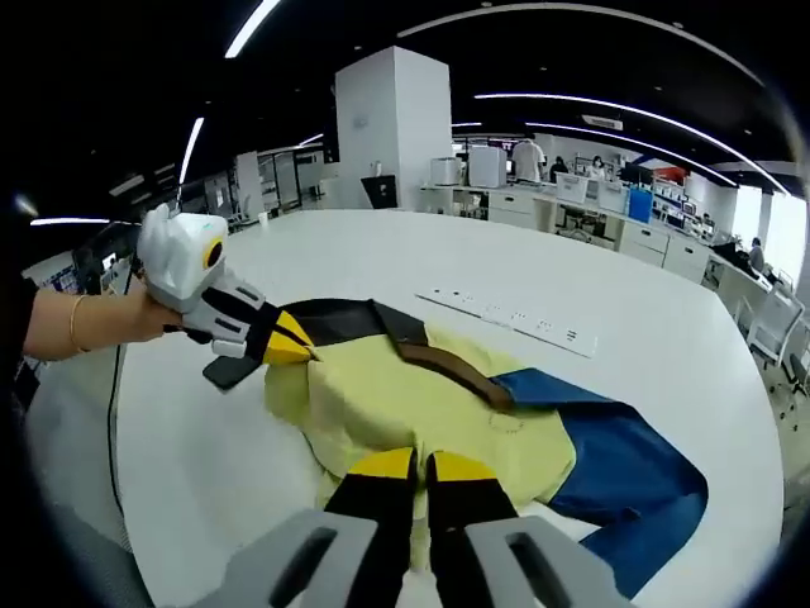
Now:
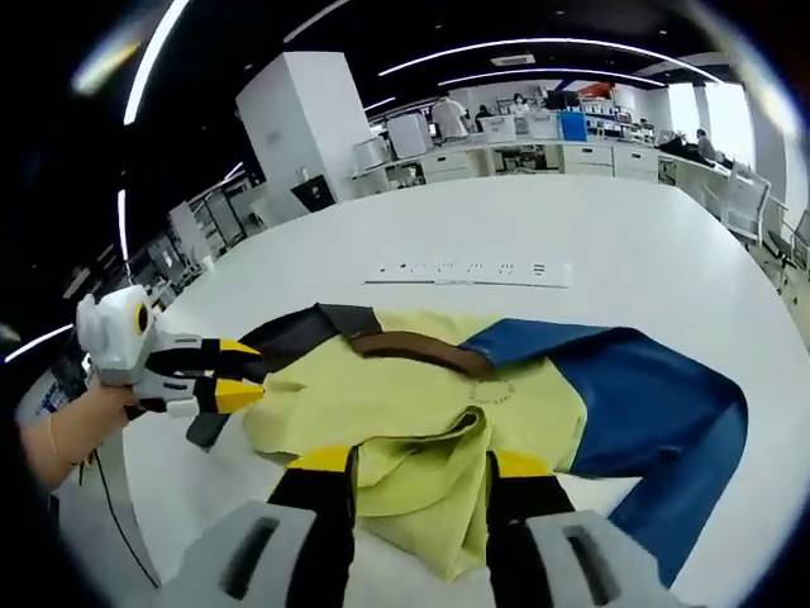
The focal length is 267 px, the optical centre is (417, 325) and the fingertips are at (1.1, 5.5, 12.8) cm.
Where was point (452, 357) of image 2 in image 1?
[482, 386]
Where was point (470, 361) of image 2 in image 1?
[495, 394]
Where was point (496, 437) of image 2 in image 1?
[499, 459]
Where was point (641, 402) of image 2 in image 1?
[619, 467]
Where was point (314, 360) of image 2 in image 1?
[356, 348]
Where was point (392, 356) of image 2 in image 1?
[428, 368]
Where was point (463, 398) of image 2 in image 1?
[480, 421]
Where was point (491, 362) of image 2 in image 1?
[512, 400]
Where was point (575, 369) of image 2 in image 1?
[575, 425]
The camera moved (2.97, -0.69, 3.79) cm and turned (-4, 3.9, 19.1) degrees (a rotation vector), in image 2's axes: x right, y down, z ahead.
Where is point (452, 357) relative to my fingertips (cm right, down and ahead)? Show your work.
In image 1: (482, 386)
Lens distortion: too large to triangulate
Estimated depth: about 22.6 cm
Right of the camera = (x - centre x) * depth / focal length = (452 - 417) * 22.6 / 267 = 3.0 cm
Down from the camera = (y - centre y) * depth / focal length = (357 - 325) * 22.6 / 267 = 2.7 cm
From the fingertips = (right, down, depth) - fingertips = (3.0, 2.7, 22.6) - (1.1, 5.5, 12.8) = (1.9, -2.8, 9.8) cm
Between the fingers? no
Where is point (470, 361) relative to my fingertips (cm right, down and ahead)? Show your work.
In image 1: (495, 394)
Lens distortion: too large to triangulate
Estimated depth: about 21.6 cm
Right of the camera = (x - centre x) * depth / focal length = (470 - 417) * 21.6 / 267 = 4.3 cm
Down from the camera = (y - centre y) * depth / focal length = (361 - 325) * 21.6 / 267 = 2.9 cm
From the fingertips = (right, down, depth) - fingertips = (4.3, 2.9, 21.6) - (1.1, 5.5, 12.8) = (3.2, -2.6, 8.8) cm
Between the fingers? no
